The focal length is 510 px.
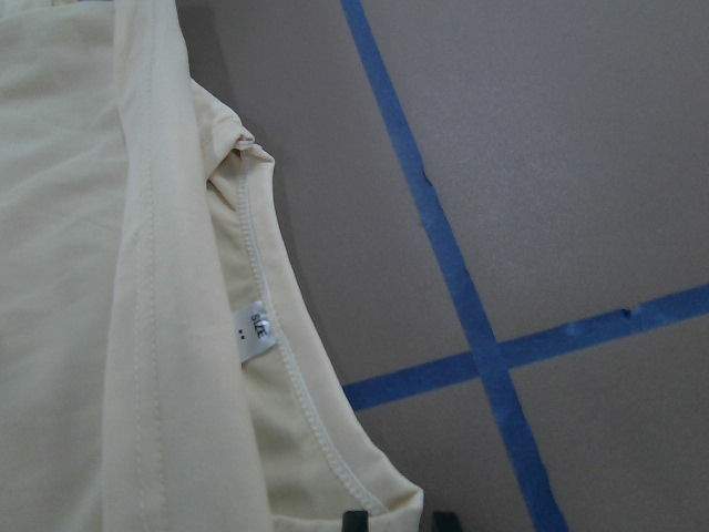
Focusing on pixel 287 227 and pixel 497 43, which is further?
pixel 497 43

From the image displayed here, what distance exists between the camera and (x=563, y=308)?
186 millimetres

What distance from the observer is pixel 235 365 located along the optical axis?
17.7cm

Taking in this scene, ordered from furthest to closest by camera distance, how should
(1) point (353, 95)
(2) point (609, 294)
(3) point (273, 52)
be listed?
1. (3) point (273, 52)
2. (1) point (353, 95)
3. (2) point (609, 294)

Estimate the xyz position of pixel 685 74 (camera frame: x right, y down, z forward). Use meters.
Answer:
(0.144, -0.083, 0.224)

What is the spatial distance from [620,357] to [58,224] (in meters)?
0.239

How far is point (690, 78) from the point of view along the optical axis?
0.223m

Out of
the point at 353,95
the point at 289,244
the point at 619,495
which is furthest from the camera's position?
the point at 353,95

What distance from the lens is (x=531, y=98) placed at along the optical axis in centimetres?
23.0

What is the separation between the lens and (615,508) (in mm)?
157

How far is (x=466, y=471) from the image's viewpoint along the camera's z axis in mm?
167

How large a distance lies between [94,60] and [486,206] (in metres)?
0.215

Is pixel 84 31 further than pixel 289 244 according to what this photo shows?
Yes

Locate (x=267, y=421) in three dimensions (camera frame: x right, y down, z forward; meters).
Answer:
(-0.031, 0.056, 0.182)

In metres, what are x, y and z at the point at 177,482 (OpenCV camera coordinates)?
(-0.055, 0.067, 0.157)

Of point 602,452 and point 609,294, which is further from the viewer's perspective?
point 609,294

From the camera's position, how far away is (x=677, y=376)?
17.0 centimetres

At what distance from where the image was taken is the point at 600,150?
213 mm

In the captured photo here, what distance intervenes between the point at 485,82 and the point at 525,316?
0.377 ft

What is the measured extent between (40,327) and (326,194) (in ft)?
0.435

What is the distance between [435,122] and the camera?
231 millimetres

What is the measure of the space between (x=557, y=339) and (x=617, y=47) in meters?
0.147

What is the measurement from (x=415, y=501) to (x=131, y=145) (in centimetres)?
18.9
